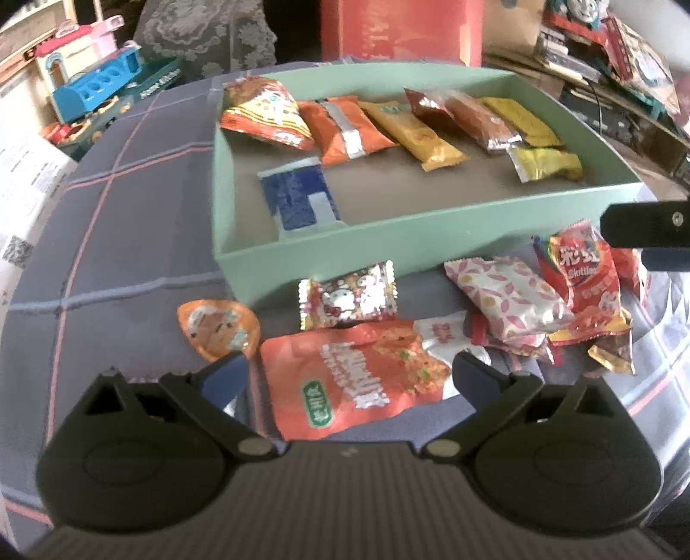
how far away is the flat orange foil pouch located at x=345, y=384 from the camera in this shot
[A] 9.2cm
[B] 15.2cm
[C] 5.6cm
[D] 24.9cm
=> B
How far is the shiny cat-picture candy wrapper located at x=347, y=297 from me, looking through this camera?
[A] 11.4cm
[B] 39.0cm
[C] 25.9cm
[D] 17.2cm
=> D
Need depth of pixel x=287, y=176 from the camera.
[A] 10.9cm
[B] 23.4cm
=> B
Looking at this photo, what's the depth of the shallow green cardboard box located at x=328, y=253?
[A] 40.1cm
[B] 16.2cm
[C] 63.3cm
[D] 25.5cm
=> B
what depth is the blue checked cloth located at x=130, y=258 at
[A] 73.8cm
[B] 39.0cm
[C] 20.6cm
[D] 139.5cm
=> C
